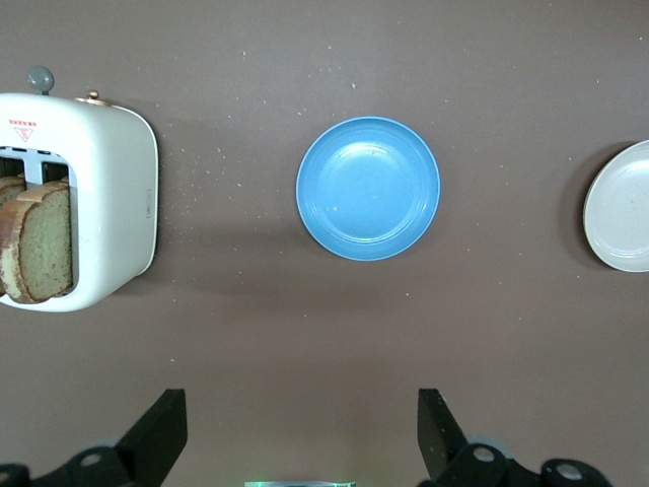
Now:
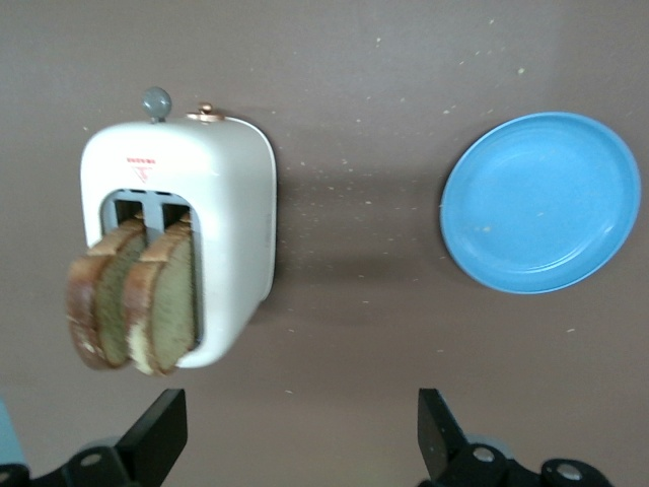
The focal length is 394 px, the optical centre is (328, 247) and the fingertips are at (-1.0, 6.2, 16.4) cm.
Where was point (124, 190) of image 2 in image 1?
[6, 148]
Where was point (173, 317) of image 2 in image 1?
[47, 254]
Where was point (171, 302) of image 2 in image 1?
[45, 241]
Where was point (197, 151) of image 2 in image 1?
[75, 119]
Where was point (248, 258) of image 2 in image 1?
[125, 218]
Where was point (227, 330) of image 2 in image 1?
[102, 278]
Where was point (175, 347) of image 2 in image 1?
[48, 283]
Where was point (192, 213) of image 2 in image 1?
[69, 171]
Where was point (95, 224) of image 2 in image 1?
out of view
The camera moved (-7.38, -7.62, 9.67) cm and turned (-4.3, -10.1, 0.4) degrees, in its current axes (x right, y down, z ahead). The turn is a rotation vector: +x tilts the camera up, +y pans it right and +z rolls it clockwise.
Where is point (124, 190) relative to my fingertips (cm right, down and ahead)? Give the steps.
In image 1: (6, 148)
Lens distortion: small
Without the rotation = (6, 148) rotated by (4.3, 10.1, -0.4) degrees = (103, 131)
Disparity in y = 131 - 190 = -59 px
Pixels from centre = 131 - 247 = -116 px
Depth = (focal length * move down - pixels from centre * move ahead) / disparity = (394 * (-7.62) - (-116) * 9.67) / (-59) = (-3002.28 - (-1121.72)) / (-59) = -1880.56 / (-59) = 31.9 cm
Right of the camera ≈ -16.7 cm
Down from the camera ≈ -4.7 cm
From the fingertips = (right, down, depth) - fingertips = (-16.7, -4.7, 31.9) - (-1.0, 6.2, 16.4) = (-15.7, -10.9, 15.5) cm
Between the fingers? no
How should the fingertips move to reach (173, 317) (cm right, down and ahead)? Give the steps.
In image 1: (47, 254)
Lens distortion: small
Without the rotation = (47, 254) rotated by (4.3, 10.1, -0.4) degrees = (141, 227)
Disparity in y = 227 - 317 = -90 px
Pixels from centre = 227 - 247 = -20 px
Depth = (focal length * move down - pixels from centre * move ahead) / disparity = (394 * (-7.62) - (-20) * 9.67) / (-90) = (-3002.28 - (-193.4)) / (-90) = -2808.88 / (-90) = 31.2 cm
Right of the camera = (x - centre x) * depth / focal length = (173 - 328) * 31.2 / 394 = -12.3 cm
Down from the camera = (y - centre y) * depth / focal length = (317 - 247) * 31.2 / 394 = 5.5 cm
From the fingertips = (right, down, depth) - fingertips = (-12.3, 5.5, 31.2) - (-1.0, 6.2, 16.4) = (-11.3, -0.7, 14.8) cm
Between the fingers? no
